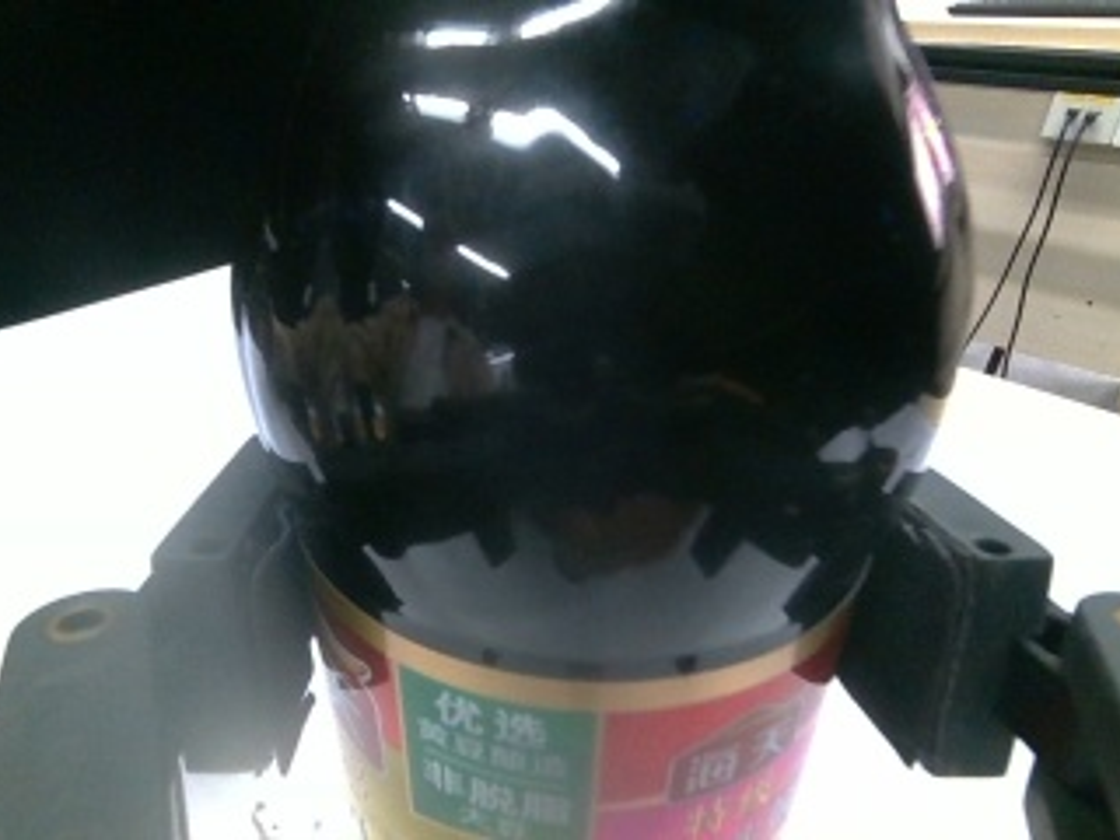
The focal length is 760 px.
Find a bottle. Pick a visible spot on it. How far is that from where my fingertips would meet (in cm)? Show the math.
Where the fingertips would meet: pixel (552, 463), depth ≈ 11.2 cm
Bottle: pixel (603, 271), depth ≈ 4.6 cm
Ahead = object depth - fingertip depth = 4.6 - 11.2 = -6.6 cm
Right of the fingertips ≈ -0.2 cm
Down from the fingertips ≈ -1.6 cm
Straight-line distance = sqrt(ahead^2 + right^2 + down^2) = sqrt((-6.6)^2 + (-0.2)^2 + (-1.6)^2) = 6.8 cm
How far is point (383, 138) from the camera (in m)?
0.049
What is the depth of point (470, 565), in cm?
5.6
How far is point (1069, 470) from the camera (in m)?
0.341
